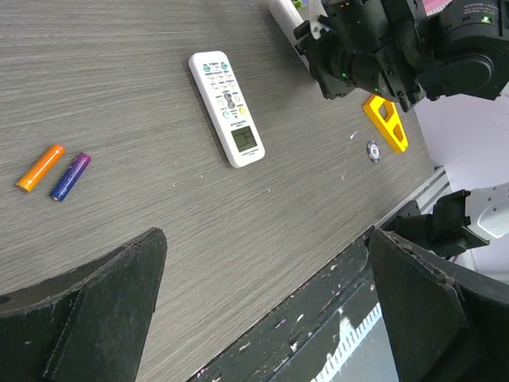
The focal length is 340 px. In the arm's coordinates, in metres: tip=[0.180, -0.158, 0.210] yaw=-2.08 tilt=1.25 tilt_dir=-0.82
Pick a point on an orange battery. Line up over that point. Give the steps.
Orange battery: pixel (48, 158)
Where the gripper would land: (116, 258)
Offset right in the picture ≈ -0.062 m
Offset up in the picture ≈ 0.073 m
Picture right, in the arm's axes = (cos(yaw), sin(yaw)) = (cos(-2.08), sin(-2.08)) = (-0.487, -0.873)
Picture up, in the arm's axes = (-sin(yaw), cos(yaw)) = (0.873, -0.487)
Move = offset right × picture right + offset up × picture up = -0.062 × (-0.487, -0.873) + 0.073 × (0.873, -0.487) = (0.094, 0.019) m
Target = tip + move = (0.180, -0.158) + (0.094, 0.019) = (0.274, -0.139) m
Distance to move = √(0.094² + 0.019²) = 0.096 m
Already lined up (within 0.02 m)? 0.096 ≥ 0.02, so no
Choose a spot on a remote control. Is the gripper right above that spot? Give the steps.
Remote control: pixel (208, 63)
Where the gripper would land: (116, 258)
Offset right in the picture ≈ 0.066 m
Offset up in the picture ≈ 0.213 m
Picture right, in the arm's axes = (cos(yaw), sin(yaw)) = (cos(-2.08), sin(-2.08)) = (-0.487, -0.873)
Picture up, in the arm's axes = (-sin(yaw), cos(yaw)) = (0.873, -0.487)
Move = offset right × picture right + offset up × picture up = 0.066 × (-0.487, -0.873) + 0.213 × (0.873, -0.487) = (0.154, -0.161) m
Target = tip + move = (0.180, -0.158) + (0.154, -0.161) = (0.334, -0.319) m
Distance to move = √(0.154² + (-0.161)²) = 0.223 m
Lined up (within 0.02 m)? 0.223 ≥ 0.02, so no
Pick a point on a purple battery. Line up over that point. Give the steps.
Purple battery: pixel (67, 181)
Where the gripper would land: (116, 258)
Offset right in the picture ≈ -0.047 m
Offset up in the picture ≈ 0.057 m
Picture right, in the arm's axes = (cos(yaw), sin(yaw)) = (cos(-2.08), sin(-2.08)) = (-0.487, -0.873)
Picture up, in the arm's axes = (-sin(yaw), cos(yaw)) = (0.873, -0.487)
Move = offset right × picture right + offset up × picture up = -0.047 × (-0.487, -0.873) + 0.057 × (0.873, -0.487) = (0.073, 0.013) m
Target = tip + move = (0.180, -0.158) + (0.073, 0.013) = (0.253, -0.145) m
Distance to move = √(0.073² + 0.013²) = 0.074 m
Already lined up (within 0.02 m)? 0.074 ≥ 0.02, so no
